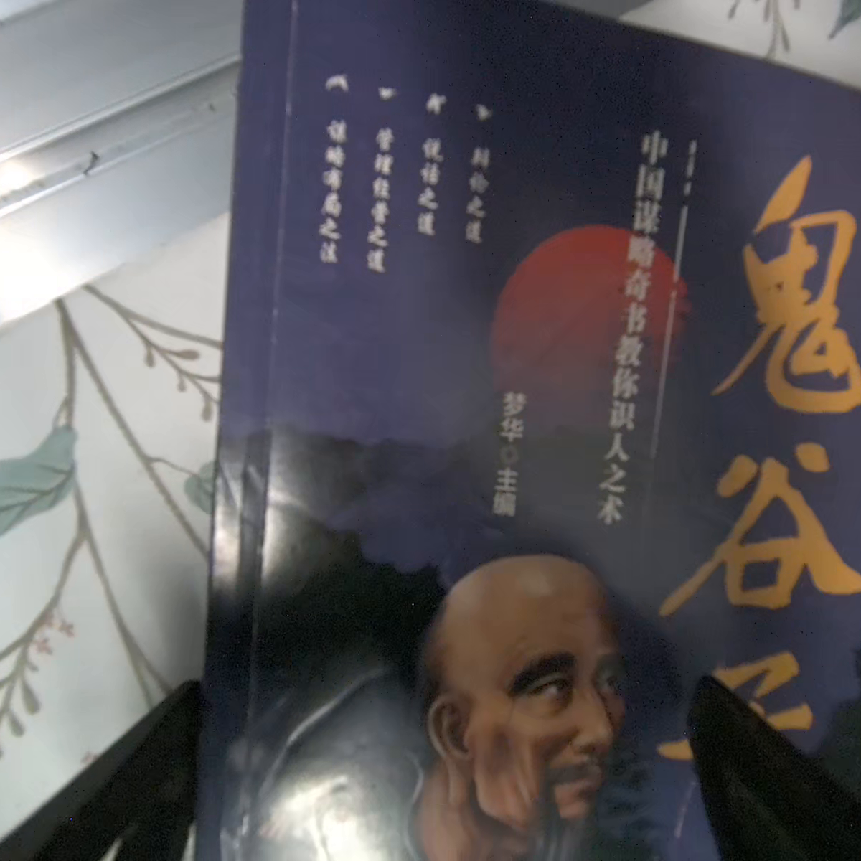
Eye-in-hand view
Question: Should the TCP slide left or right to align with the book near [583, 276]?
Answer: Right, that's it.

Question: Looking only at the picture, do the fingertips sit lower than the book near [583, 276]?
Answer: Yes.

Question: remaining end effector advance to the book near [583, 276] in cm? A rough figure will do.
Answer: Around 3 centimeters to go.

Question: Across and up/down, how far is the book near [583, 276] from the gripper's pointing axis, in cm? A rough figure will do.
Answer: The gripper should go 2 centimeters to the right and 7 centimeters up.

